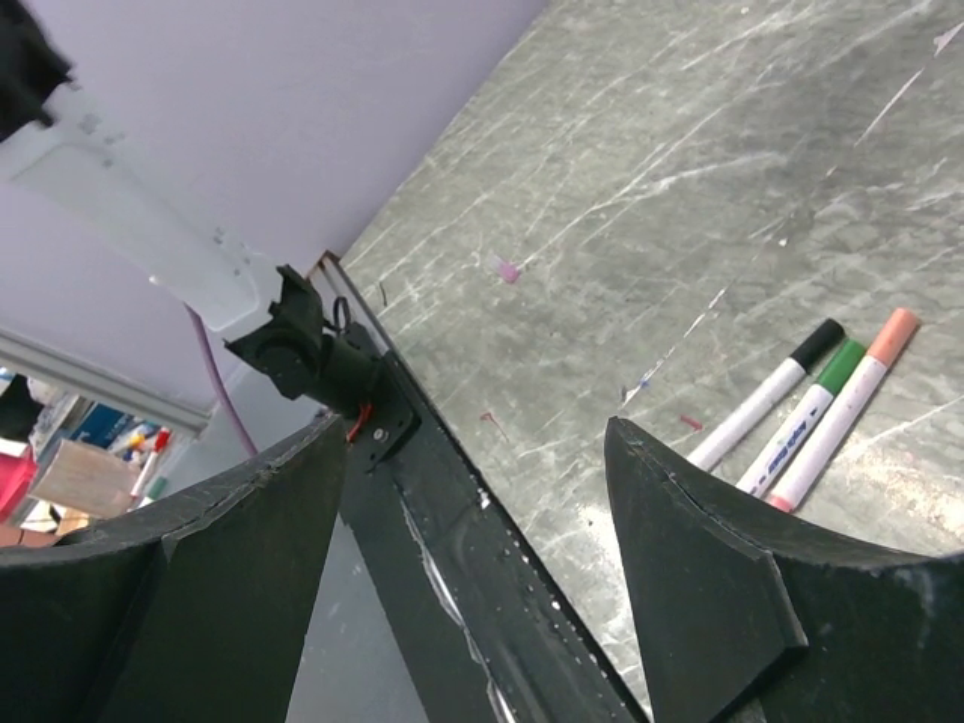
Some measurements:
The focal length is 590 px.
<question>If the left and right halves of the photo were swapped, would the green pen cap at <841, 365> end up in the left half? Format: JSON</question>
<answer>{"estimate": "yes"}</answer>
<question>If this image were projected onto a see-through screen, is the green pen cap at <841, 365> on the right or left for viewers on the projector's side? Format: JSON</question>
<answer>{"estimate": "right"}</answer>
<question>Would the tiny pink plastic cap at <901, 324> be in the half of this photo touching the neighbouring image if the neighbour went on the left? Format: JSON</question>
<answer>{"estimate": "no"}</answer>
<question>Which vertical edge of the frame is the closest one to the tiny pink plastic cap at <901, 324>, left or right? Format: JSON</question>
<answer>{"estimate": "right"}</answer>
